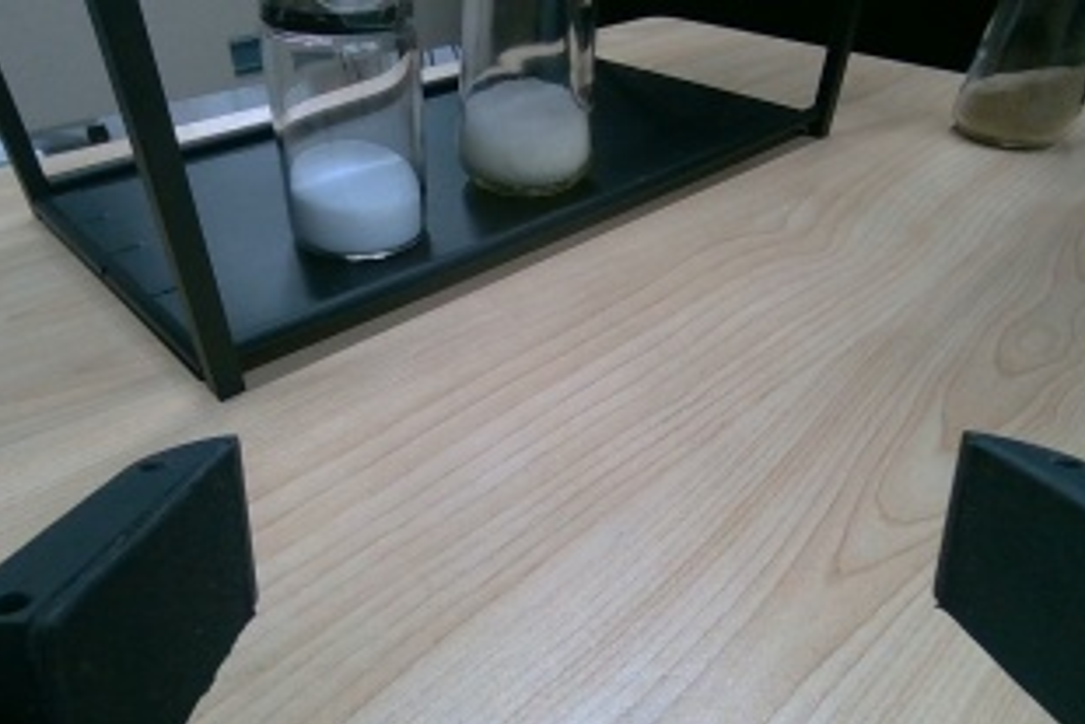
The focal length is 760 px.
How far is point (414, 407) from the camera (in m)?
0.250
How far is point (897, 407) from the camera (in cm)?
25.1
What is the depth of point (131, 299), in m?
0.288
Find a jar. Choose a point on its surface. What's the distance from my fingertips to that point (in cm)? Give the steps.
Where the fingertips would meet: at (579, 471), depth ~ 11.4 cm
Jar: at (526, 36), depth ~ 32.4 cm
Ahead = object depth - fingertip depth = 32.4 - 11.4 = 21.0 cm
Right of the fingertips ~ -0.4 cm
Down from the fingertips ~ -17.2 cm
Straight-line distance = sqrt(ahead**2 + right**2 + down**2) = sqrt(21.0**2 + (-0.4)**2 + (-17.2)**2) = 27.1 cm
